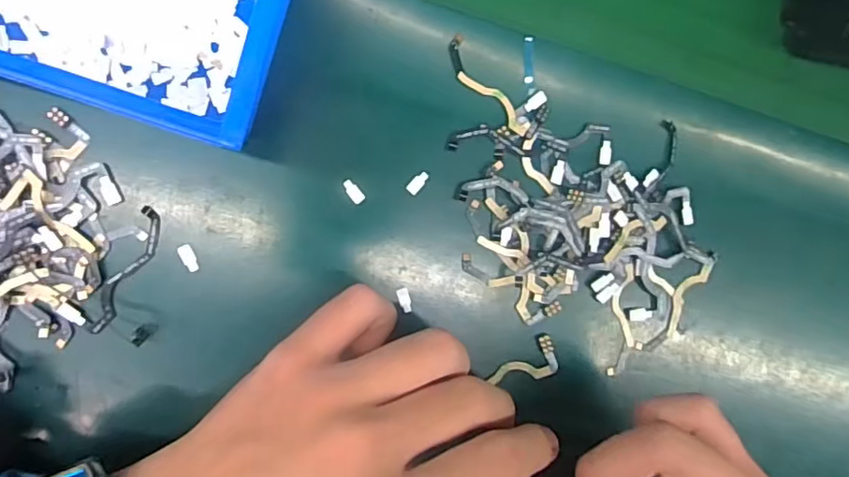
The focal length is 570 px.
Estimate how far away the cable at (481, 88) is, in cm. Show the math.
Edges: (450, 41), (521, 136)
Real size ~ 5.1 cm
Size in pixels = sqrt((521 - 450)**2 + (136 - 41)**2) = 119 px
Depth = focal length * real size / size in pixels = 570 * 5.1 / 119 = 24.4 cm
